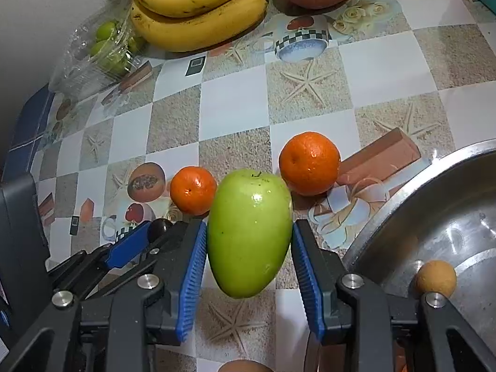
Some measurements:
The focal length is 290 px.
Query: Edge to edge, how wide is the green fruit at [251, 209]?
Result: roughly 34 mm
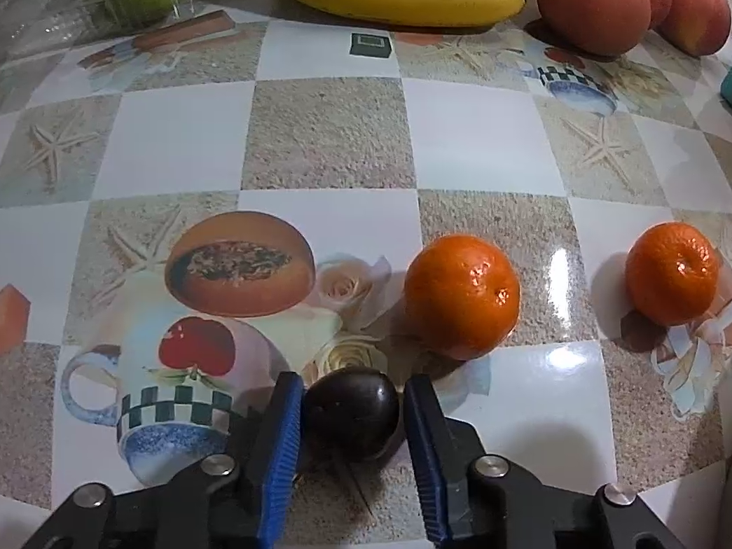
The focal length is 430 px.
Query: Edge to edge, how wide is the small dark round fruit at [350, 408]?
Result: roughly 26 mm
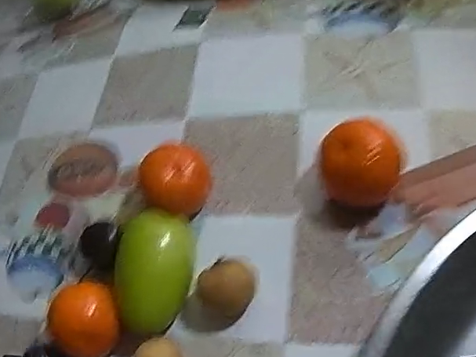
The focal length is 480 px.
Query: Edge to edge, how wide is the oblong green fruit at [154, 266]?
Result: roughly 35 mm
